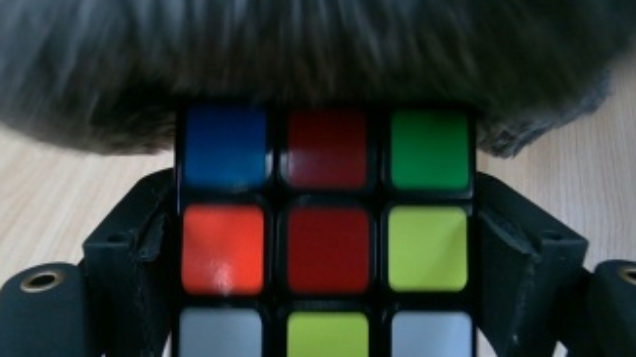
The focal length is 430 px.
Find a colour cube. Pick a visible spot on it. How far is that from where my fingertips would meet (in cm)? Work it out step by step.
Where the fingertips would meet: pixel (324, 214), depth ≈ 11.2 cm
Colour cube: pixel (322, 256), depth ≈ 8.3 cm
Ahead = object depth - fingertip depth = 8.3 - 11.2 = -2.9 cm
Right of the fingertips ≈ -0.3 cm
Down from the fingertips ≈ 0.8 cm
Distance = sqrt(ahead^2 + right^2 + down^2) = sqrt((-2.9)^2 + (-0.3)^2 + 0.8^2) = 3.0 cm
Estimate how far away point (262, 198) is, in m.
0.08
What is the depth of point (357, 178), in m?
0.08
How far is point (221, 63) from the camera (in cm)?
8.3
